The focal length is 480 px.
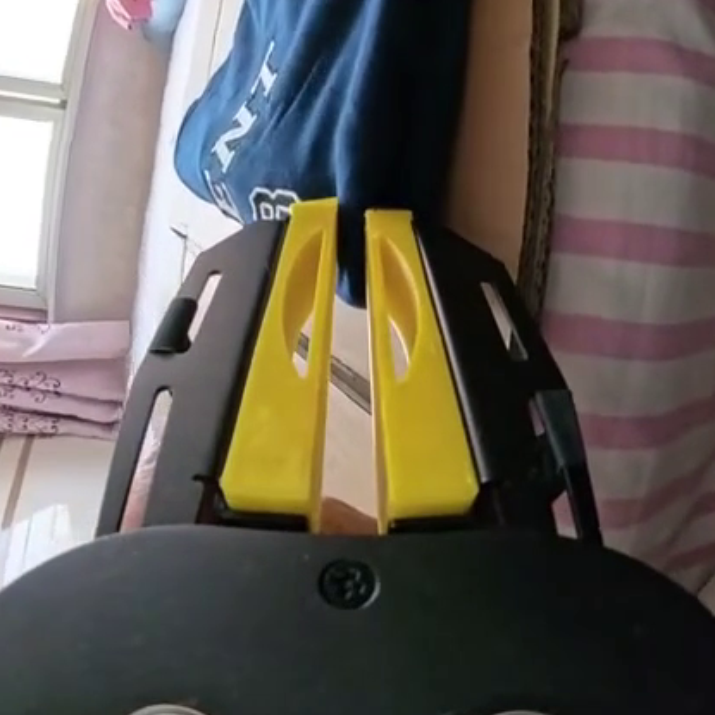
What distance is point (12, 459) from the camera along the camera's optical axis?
8.497 ft

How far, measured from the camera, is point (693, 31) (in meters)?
0.191

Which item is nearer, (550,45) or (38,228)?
(550,45)

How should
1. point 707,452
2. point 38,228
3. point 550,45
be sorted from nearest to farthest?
point 550,45, point 707,452, point 38,228

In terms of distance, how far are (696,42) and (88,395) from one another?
341.4 cm

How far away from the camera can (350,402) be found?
0.302 m

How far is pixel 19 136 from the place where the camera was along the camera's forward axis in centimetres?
257.8

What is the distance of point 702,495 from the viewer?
12.23 inches

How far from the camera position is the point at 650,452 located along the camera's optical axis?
265 millimetres

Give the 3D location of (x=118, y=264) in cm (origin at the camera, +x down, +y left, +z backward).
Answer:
(-54.5, 158.8, -293.4)

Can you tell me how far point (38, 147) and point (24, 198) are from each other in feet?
1.239

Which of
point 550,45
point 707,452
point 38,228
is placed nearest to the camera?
point 550,45

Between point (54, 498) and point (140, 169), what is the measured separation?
2094 millimetres

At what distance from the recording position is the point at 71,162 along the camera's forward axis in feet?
8.531

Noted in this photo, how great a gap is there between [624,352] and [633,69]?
152 millimetres

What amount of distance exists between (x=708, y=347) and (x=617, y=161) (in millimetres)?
139

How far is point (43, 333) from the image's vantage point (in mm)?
2730

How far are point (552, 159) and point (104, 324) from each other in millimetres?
3163

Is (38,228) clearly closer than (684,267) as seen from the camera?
No

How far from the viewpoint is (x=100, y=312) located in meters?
2.976

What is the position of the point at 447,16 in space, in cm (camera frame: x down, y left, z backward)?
(-18.9, -5.5, -22.5)

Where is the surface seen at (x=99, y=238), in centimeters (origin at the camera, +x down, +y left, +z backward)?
(-69.6, 170.0, -283.2)
